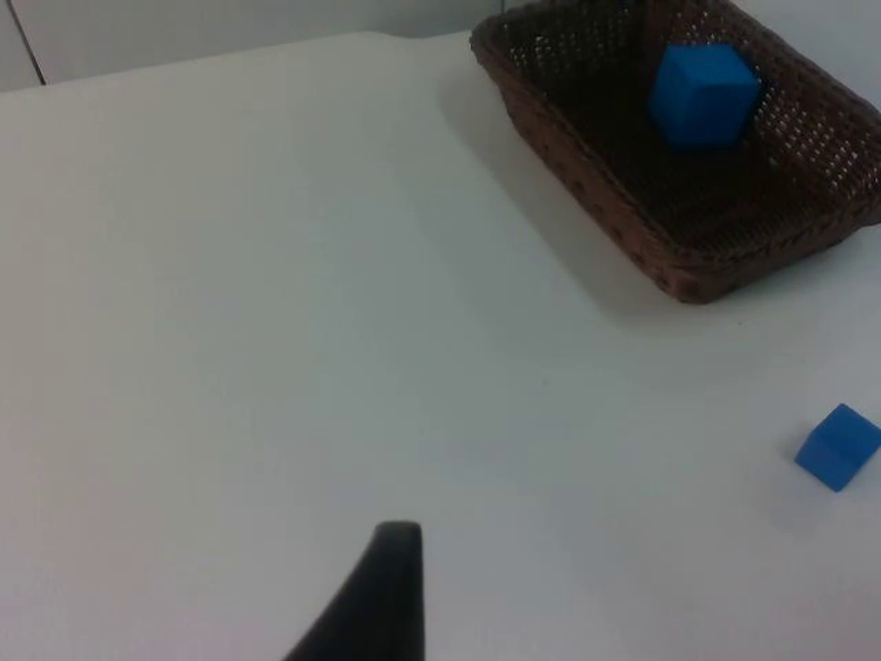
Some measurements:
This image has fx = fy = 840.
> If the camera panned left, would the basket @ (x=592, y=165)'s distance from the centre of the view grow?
yes
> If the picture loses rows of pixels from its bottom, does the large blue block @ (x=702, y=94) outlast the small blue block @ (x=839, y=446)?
yes
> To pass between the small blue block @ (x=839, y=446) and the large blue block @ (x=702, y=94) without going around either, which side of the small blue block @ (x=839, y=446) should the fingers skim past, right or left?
left
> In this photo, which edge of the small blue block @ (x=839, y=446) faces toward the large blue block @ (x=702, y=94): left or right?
left
